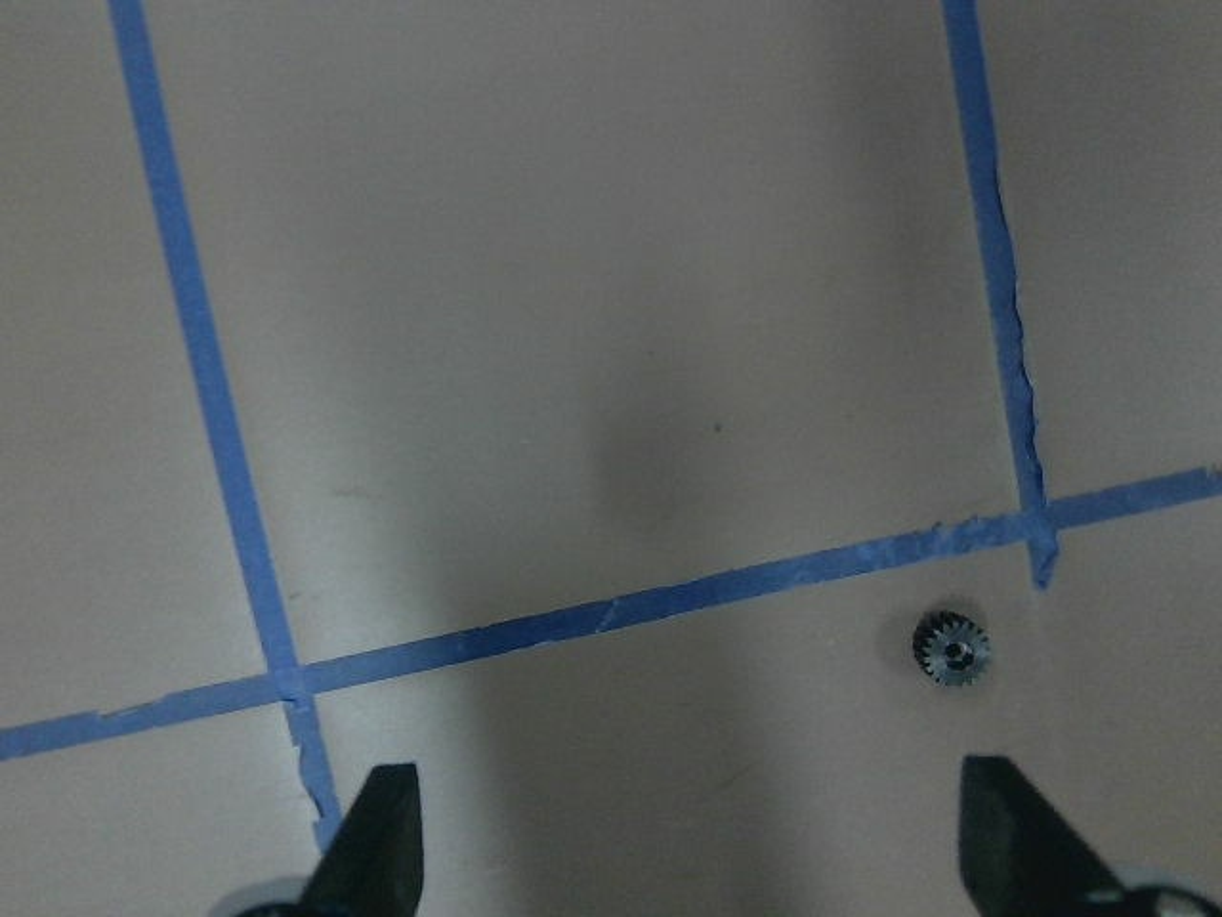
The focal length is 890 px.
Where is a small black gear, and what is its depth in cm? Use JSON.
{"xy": [949, 652], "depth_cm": 28.1}
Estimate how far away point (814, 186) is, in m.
0.268
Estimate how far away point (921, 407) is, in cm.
27.5
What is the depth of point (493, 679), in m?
0.285
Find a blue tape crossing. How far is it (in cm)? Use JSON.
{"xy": [1043, 530], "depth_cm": 27.9}
